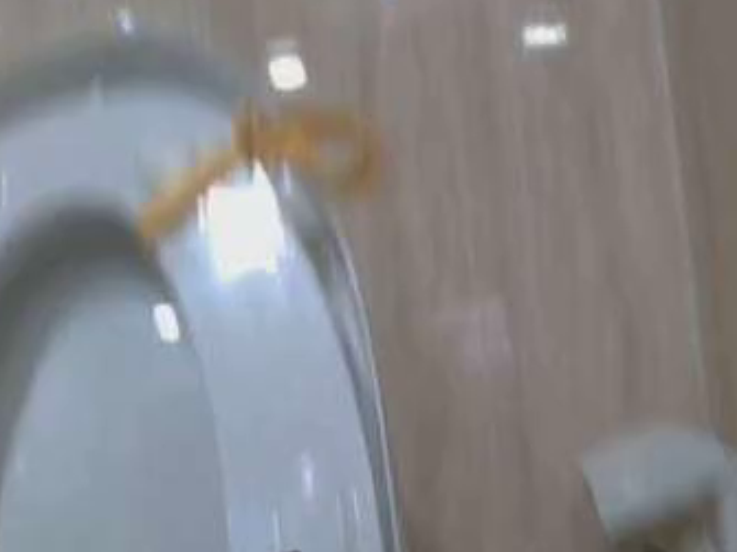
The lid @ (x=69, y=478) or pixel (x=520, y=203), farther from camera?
pixel (x=520, y=203)
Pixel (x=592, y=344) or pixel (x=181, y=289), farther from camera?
pixel (x=592, y=344)
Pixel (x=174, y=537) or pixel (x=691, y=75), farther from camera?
pixel (x=691, y=75)
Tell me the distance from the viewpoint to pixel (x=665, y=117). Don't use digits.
seventy-four centimetres
